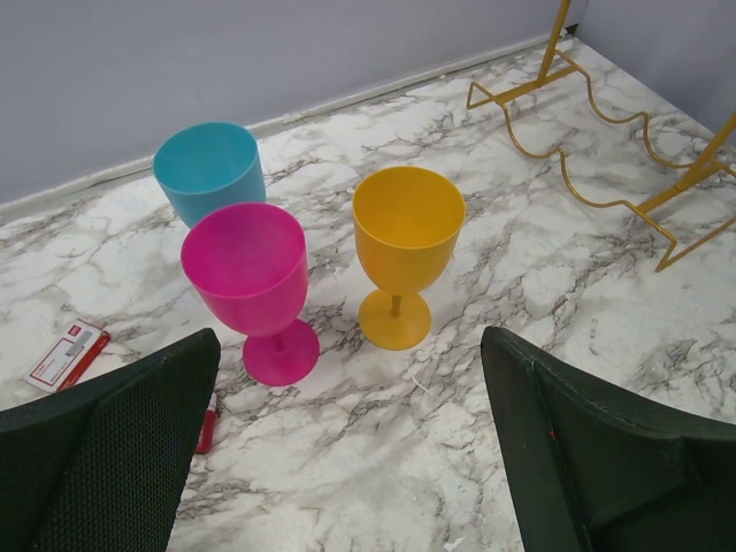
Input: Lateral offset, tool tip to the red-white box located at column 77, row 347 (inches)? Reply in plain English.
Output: 10.7 in left, more or less.
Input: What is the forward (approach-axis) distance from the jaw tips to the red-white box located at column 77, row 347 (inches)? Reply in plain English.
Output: 5.7 in.
